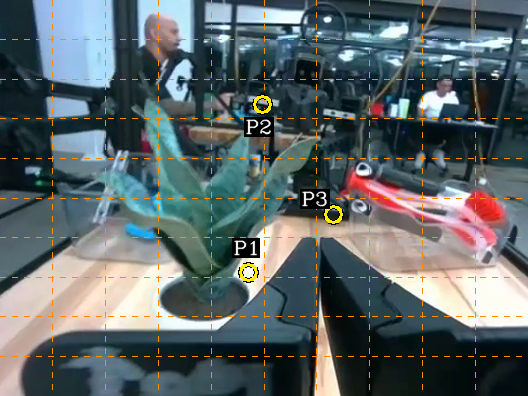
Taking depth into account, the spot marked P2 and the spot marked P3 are 27.9 cm apart.
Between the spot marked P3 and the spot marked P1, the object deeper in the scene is the spot marked P3.
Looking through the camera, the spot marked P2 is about 57.7 cm away.
